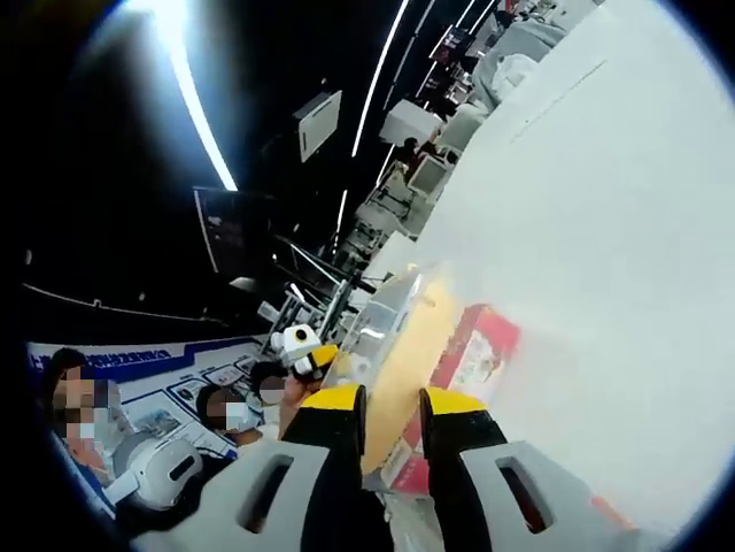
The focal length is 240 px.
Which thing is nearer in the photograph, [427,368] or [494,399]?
[427,368]

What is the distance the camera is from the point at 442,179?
2506 mm

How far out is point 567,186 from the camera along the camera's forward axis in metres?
0.18

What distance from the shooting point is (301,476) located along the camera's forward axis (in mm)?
45

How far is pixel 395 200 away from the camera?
5.13 meters

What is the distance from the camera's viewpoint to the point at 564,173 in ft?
0.64

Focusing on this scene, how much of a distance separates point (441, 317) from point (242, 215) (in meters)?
0.93

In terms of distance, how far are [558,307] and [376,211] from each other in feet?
17.37

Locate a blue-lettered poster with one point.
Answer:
[126, 362]

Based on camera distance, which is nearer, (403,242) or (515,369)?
(515,369)

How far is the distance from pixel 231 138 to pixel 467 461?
296.8cm

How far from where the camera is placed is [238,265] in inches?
40.97

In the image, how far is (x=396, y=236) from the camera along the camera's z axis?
2.21m

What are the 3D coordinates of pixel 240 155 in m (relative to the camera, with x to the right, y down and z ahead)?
(-1.806, -1.463, 2.163)

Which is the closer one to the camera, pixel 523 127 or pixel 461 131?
pixel 523 127

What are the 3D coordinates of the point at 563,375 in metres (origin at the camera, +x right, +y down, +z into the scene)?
(0.099, 0.056, 0.109)

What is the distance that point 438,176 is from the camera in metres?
2.49

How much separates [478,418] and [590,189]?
0.20m
